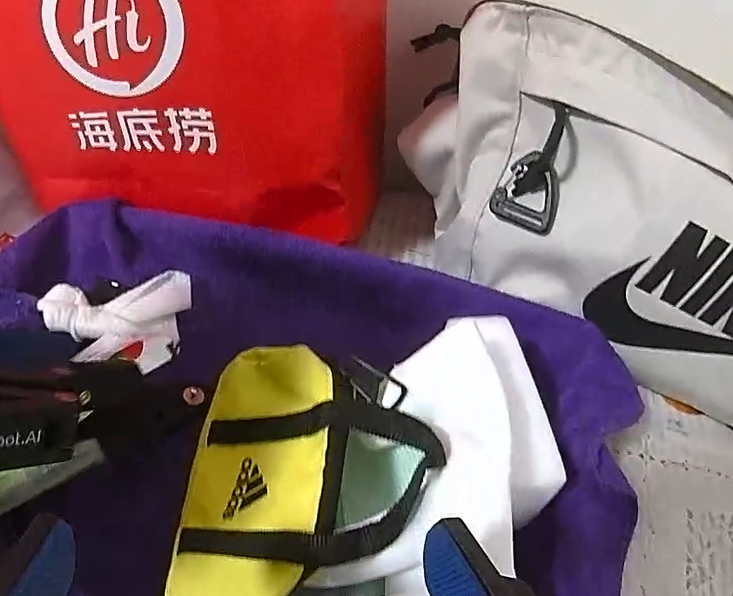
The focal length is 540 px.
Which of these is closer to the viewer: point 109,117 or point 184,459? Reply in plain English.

Depth-wise, of point 109,117 and point 184,459, the nearer is point 184,459.

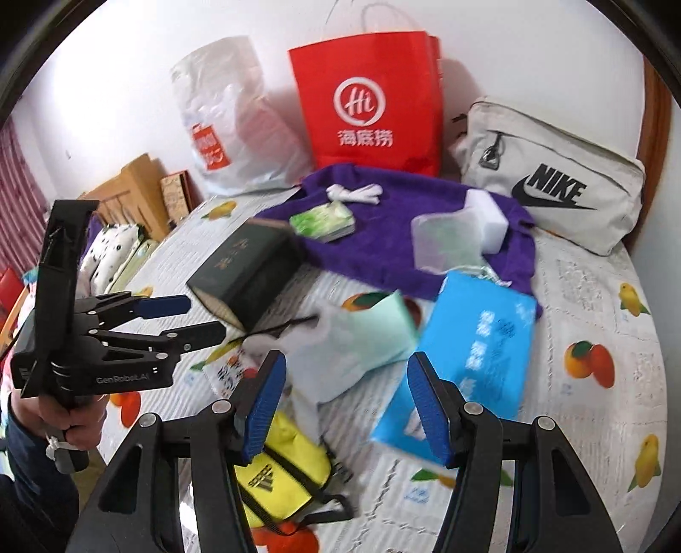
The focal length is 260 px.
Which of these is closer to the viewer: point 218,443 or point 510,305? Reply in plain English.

Depth-wise, of point 218,443 and point 510,305, the nearer is point 218,443.

